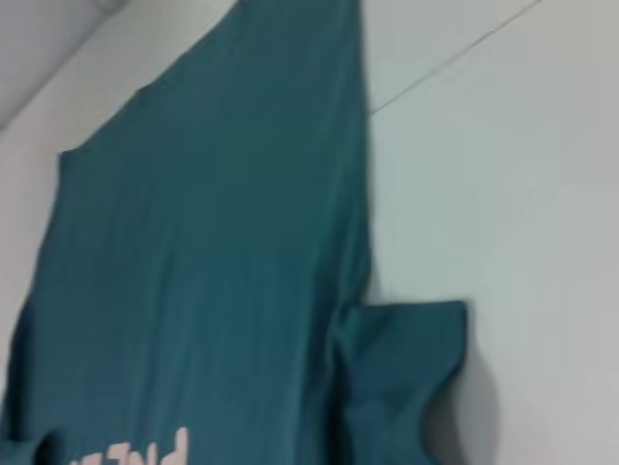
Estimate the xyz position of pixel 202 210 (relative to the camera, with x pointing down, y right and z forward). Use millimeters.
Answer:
(-23, -105, 550)

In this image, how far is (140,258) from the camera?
0.596 m

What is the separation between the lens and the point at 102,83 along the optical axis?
90.7cm

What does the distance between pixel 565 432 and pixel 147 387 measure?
34.2cm

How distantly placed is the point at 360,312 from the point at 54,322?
448mm

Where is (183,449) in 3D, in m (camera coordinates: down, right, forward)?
(0.155, -0.096, 0.429)

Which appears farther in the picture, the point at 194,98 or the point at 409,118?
the point at 194,98

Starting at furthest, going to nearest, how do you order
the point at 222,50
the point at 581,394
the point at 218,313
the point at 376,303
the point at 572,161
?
the point at 222,50 → the point at 218,313 → the point at 376,303 → the point at 572,161 → the point at 581,394

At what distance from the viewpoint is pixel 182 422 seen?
442 millimetres

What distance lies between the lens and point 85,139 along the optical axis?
85.7 cm

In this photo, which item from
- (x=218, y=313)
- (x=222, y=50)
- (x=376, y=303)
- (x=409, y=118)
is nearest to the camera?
(x=376, y=303)

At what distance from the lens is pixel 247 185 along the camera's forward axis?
1.691 ft

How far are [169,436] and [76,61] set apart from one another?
2.709 feet

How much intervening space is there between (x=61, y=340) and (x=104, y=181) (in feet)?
0.682

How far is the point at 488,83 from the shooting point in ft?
1.229

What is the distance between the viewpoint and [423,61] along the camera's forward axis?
0.424 metres

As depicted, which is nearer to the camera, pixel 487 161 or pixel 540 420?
pixel 540 420

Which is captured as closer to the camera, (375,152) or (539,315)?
(539,315)

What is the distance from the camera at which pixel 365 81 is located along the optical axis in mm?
461

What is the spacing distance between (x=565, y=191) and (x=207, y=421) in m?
0.284

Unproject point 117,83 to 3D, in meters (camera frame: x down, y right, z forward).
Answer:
(-0.220, -0.288, 0.861)

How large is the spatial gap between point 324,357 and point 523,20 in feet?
0.811

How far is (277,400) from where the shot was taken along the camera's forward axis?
381mm
